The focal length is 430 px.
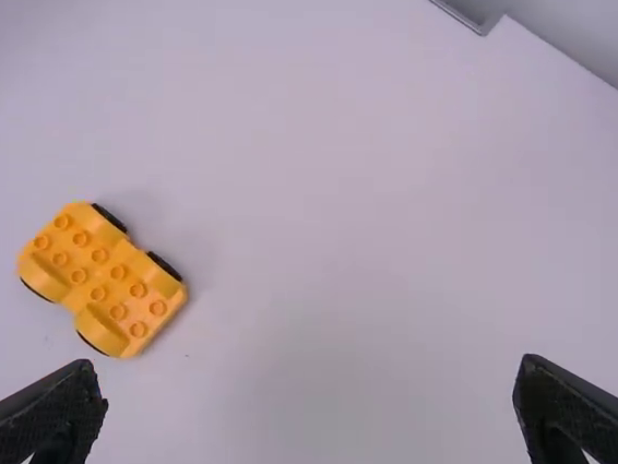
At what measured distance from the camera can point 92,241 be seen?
0.255m

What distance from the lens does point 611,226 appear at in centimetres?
30.0

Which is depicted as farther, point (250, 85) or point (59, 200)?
point (250, 85)

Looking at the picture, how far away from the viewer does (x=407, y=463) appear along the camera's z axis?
0.256 metres

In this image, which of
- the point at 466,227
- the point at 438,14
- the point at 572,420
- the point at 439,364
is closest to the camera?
the point at 572,420

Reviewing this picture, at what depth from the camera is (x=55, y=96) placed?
0.978 feet

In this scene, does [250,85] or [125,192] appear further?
[250,85]

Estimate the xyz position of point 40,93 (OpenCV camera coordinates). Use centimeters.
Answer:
(-19.0, -9.8, 29.8)

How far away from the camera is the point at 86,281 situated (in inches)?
9.84

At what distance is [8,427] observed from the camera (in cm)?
6.7

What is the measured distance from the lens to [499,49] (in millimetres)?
330

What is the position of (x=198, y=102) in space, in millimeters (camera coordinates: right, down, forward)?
(-79, -93, 303)

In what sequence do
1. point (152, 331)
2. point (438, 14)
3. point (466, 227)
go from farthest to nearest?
point (438, 14) → point (466, 227) → point (152, 331)

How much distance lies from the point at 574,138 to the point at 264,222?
9.33 inches

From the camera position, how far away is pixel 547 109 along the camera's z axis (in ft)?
1.050

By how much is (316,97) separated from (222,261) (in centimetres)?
13.6

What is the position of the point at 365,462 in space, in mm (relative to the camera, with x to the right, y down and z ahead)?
(33, 137, 254)

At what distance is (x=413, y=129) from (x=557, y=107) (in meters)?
0.115

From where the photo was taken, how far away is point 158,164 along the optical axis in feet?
0.953

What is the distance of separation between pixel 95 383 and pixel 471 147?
0.935 feet

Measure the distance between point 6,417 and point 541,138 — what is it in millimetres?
344

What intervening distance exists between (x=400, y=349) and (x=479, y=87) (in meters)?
0.202
